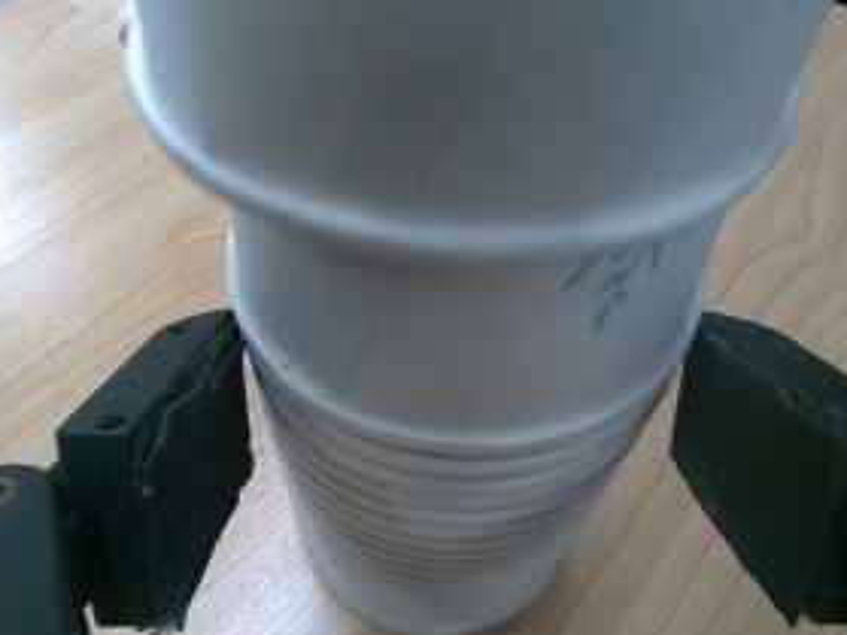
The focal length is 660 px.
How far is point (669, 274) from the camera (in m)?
0.07
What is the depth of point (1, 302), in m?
0.22
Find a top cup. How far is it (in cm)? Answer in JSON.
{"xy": [450, 126], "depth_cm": 4.7}
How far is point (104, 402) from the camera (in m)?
0.07
